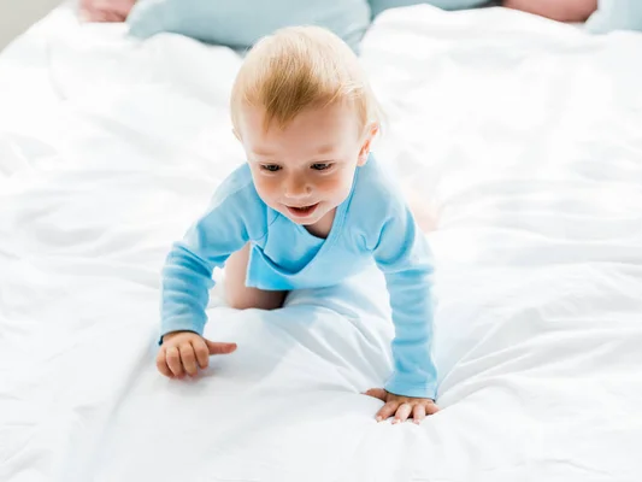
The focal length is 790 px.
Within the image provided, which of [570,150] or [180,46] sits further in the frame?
[180,46]

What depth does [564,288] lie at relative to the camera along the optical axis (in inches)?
40.0

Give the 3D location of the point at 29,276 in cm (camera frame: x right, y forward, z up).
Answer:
(-40, 110, -5)

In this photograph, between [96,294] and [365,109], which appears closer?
[365,109]

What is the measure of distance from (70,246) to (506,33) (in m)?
1.06

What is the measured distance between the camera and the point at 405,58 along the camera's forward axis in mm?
1673

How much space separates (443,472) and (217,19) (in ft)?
4.08

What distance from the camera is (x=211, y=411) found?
2.89ft

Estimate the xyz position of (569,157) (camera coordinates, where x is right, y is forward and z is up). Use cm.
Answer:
(41, 132, 14)

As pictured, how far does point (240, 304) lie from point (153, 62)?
0.76 meters

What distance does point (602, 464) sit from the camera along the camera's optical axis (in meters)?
0.77

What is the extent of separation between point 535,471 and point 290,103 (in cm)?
44

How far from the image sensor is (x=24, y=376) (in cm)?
93

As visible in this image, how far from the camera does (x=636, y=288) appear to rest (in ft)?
3.33

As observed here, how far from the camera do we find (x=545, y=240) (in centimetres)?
112

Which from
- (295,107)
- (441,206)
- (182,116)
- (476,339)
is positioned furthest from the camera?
(182,116)

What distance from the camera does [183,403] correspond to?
893mm

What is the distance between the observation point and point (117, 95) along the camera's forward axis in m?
1.54

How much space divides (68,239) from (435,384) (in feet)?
1.95

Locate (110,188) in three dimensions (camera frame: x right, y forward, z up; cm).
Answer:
(-34, 130, 9)

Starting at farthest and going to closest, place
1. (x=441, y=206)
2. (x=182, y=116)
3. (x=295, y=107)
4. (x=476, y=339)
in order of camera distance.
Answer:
(x=182, y=116)
(x=441, y=206)
(x=476, y=339)
(x=295, y=107)

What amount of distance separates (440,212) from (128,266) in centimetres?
49
